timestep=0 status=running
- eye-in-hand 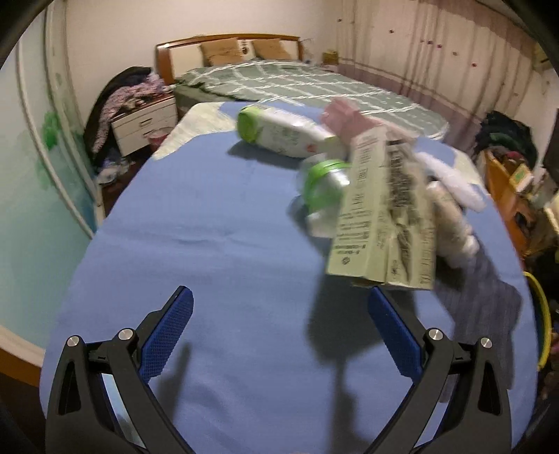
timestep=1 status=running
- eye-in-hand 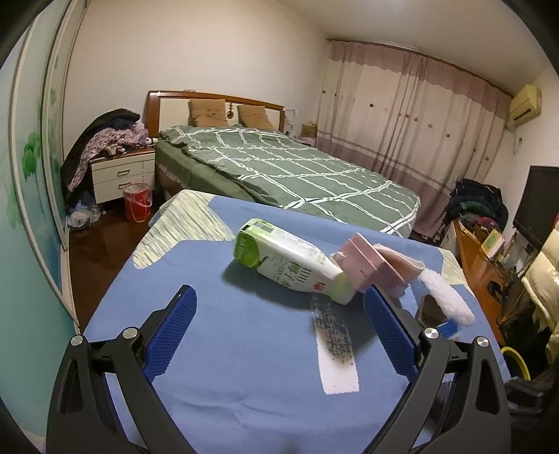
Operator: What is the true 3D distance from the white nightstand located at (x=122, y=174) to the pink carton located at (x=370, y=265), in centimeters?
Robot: 189.5 centimeters
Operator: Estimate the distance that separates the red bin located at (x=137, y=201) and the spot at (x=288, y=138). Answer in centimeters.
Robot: 208.7 centimeters
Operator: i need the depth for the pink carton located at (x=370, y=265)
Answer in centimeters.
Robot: 18.8 centimeters
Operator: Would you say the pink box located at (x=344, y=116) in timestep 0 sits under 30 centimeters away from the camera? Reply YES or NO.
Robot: YES
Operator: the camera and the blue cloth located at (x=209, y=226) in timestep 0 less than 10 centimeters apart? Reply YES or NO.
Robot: NO
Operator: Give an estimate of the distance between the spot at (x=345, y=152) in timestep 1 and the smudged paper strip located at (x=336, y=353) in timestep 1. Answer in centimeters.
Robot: 329.0 centimeters
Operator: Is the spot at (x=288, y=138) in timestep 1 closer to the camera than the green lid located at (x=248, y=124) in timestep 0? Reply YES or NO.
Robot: NO
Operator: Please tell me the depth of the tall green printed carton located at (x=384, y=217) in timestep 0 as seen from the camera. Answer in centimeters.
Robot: 11.0 centimeters
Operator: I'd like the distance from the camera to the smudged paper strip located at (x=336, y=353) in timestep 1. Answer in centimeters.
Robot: 18.7 centimeters
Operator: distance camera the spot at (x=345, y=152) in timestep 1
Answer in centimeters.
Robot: 304.4 centimeters
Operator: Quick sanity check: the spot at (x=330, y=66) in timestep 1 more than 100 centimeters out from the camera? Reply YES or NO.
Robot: YES
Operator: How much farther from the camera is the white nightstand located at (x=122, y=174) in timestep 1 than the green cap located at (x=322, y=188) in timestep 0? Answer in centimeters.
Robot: 122.3 centimeters
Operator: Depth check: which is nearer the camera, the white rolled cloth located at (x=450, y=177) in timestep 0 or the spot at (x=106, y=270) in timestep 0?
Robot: The spot at (x=106, y=270) in timestep 0
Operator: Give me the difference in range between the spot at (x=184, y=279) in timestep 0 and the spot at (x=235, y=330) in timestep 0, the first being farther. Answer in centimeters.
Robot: 2.2 centimeters
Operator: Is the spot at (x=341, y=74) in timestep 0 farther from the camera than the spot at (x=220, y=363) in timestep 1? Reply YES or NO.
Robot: YES
